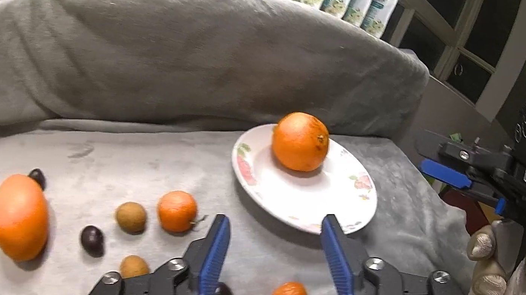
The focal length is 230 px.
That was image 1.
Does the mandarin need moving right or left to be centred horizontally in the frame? Right.
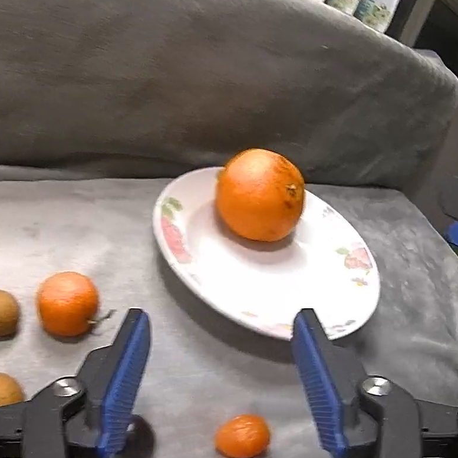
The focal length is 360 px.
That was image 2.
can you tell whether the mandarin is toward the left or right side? Left.
